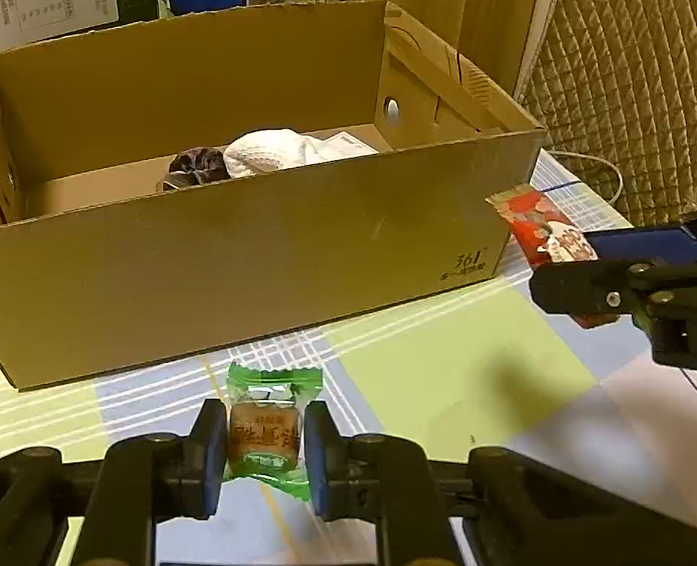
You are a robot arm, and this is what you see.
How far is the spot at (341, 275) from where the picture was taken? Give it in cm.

Roughly 33.1 centimetres.

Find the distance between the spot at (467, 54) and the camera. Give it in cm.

98.0 centimetres from the camera.

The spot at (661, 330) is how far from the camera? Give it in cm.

Depth: 14.0 centimetres.

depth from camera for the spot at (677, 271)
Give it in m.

That's 0.150 metres.

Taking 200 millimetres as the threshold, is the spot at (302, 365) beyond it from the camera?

yep

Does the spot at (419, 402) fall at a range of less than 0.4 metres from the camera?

yep

